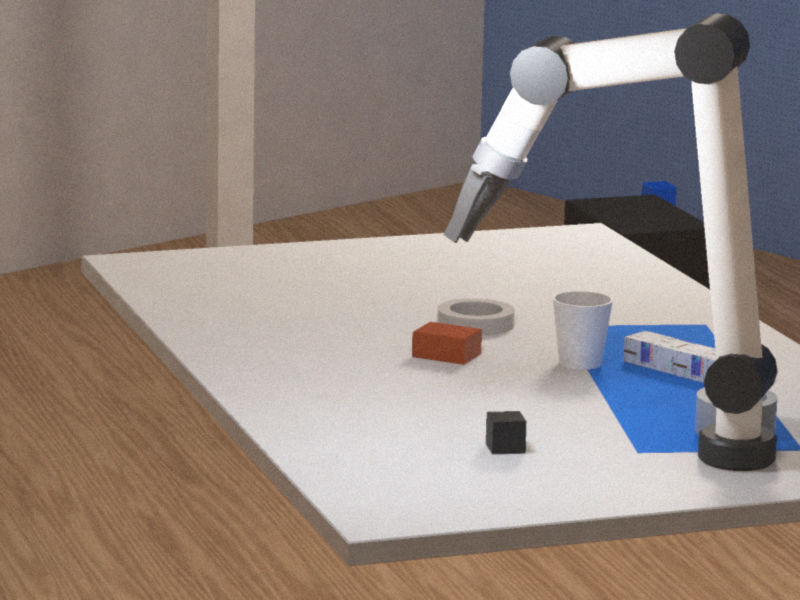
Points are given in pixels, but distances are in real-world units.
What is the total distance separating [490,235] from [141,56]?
116.46 inches

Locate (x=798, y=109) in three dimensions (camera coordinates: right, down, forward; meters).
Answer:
(1.007, -0.482, 7.686)

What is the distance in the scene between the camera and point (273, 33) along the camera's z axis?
792.1cm

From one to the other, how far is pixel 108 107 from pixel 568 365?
364.5cm

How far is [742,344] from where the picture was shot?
368.9 centimetres

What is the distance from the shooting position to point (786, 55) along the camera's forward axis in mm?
7685

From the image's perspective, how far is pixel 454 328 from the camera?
4.166 m

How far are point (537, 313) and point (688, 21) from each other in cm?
363.8

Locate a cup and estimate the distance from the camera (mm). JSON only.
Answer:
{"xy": [581, 327], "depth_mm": 4092}

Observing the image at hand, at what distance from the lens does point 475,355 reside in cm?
415.8

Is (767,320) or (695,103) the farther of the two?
(767,320)

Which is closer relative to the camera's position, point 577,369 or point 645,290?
point 577,369

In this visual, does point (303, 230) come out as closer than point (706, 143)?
No

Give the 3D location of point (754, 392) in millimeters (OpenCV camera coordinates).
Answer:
(429, 112, 3683)

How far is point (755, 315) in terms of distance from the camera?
3.692 metres

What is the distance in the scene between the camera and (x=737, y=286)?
12.051 feet

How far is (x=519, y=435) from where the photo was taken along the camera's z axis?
3753 mm

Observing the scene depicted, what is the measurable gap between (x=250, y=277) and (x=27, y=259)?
304.9 cm

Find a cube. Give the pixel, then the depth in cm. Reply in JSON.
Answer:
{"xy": [506, 432], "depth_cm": 374.9}
